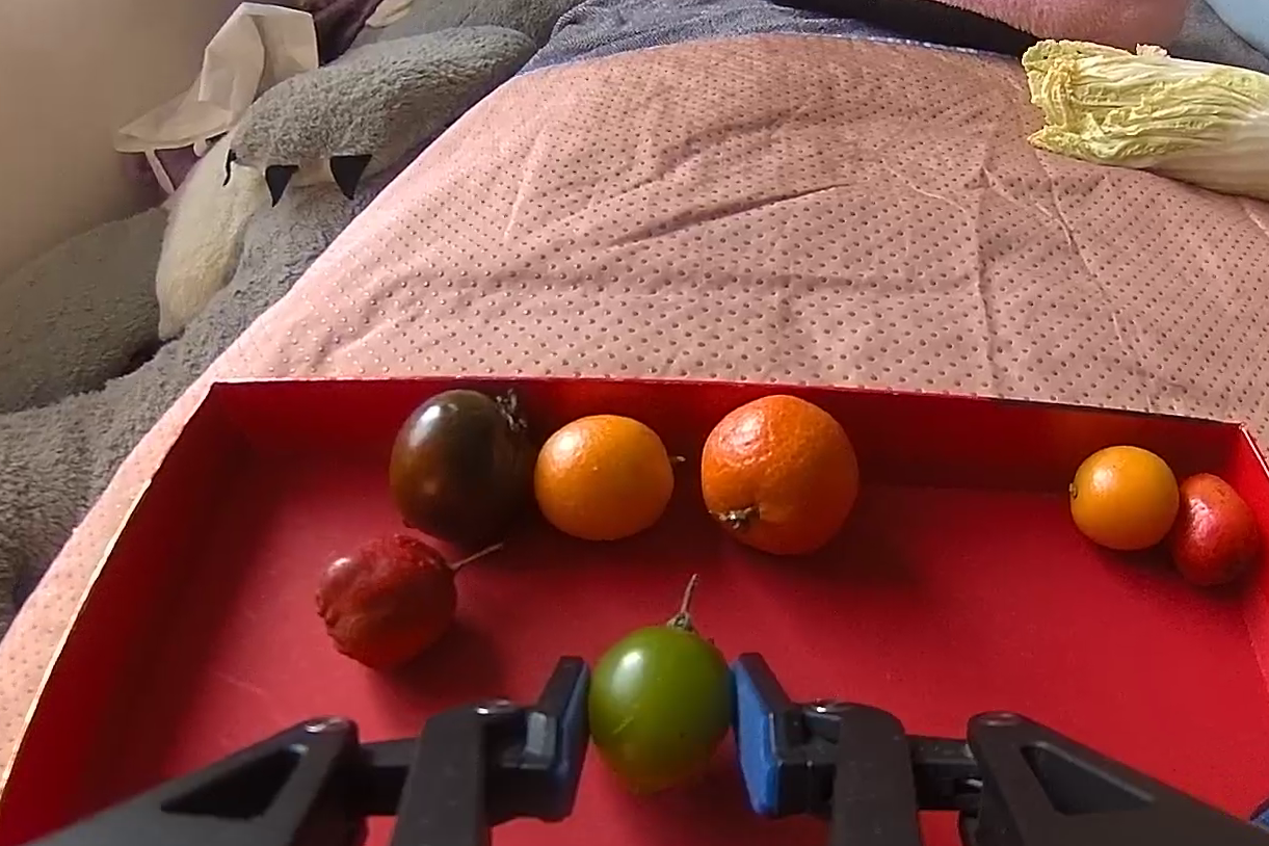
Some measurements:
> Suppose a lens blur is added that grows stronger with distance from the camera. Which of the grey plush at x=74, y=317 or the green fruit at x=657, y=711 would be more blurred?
the grey plush
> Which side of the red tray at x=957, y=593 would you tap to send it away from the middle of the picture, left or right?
left
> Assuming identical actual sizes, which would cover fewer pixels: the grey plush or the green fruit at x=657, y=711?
the grey plush
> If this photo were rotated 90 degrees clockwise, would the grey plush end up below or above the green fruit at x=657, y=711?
above
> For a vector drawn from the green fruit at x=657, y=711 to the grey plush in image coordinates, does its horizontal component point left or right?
left
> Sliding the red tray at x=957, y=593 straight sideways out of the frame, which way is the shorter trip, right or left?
right
